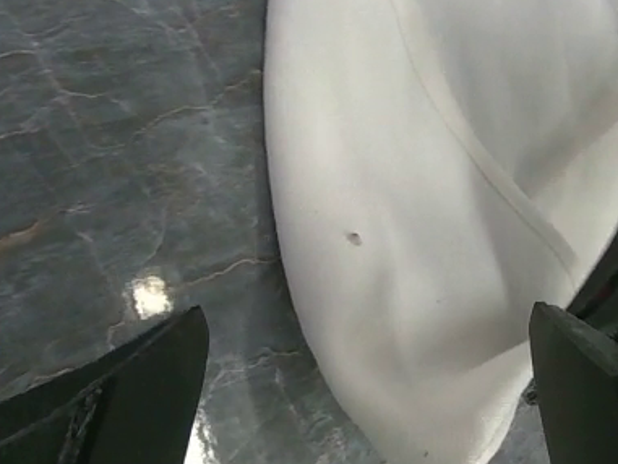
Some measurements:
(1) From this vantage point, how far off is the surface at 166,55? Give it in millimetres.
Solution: 201
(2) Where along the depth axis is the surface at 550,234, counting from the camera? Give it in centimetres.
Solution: 28.6
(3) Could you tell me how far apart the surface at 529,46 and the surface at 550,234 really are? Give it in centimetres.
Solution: 8.9
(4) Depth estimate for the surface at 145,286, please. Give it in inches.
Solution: 7.5
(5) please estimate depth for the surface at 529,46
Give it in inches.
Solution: 11.5
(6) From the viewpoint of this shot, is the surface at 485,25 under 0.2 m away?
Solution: nope
